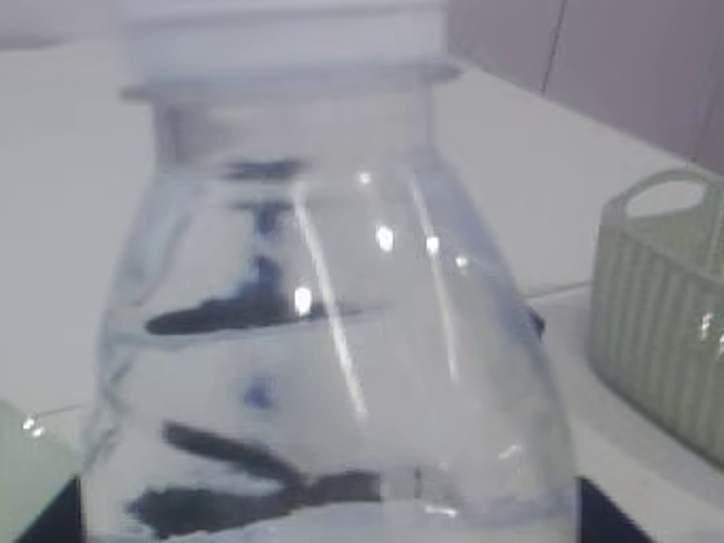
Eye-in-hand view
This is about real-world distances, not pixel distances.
distance point (x=387, y=81) to point (x=563, y=24): 128.6 cm
distance point (x=648, y=365) to point (x=3, y=24): 67.1 cm
distance point (x=11, y=13) to point (x=527, y=18): 62.8 cm
